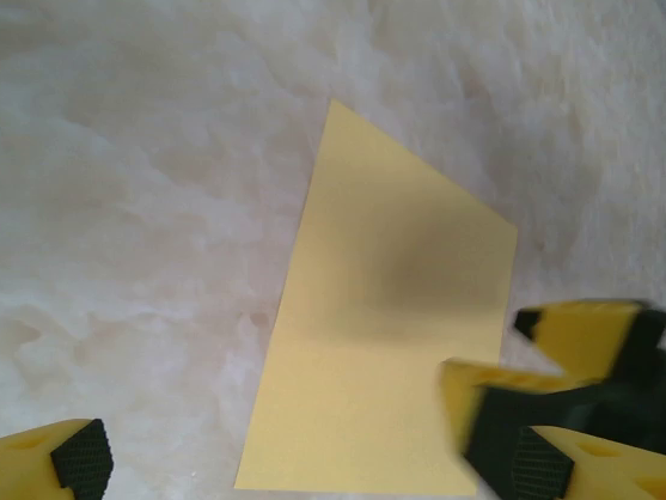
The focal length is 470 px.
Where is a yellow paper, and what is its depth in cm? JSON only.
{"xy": [397, 282], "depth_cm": 27.6}
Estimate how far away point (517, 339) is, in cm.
35.8
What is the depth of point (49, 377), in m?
0.165
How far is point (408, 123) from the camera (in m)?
0.282
